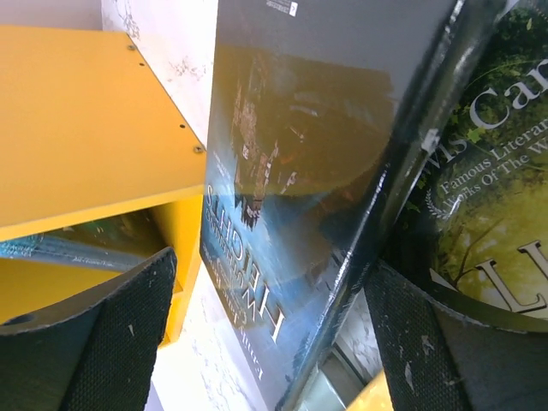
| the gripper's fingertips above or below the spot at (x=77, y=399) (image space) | above |
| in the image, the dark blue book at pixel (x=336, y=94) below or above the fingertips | above |
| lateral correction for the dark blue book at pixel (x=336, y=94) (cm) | 2.2 right |
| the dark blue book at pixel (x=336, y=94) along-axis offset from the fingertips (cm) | 1.2 |
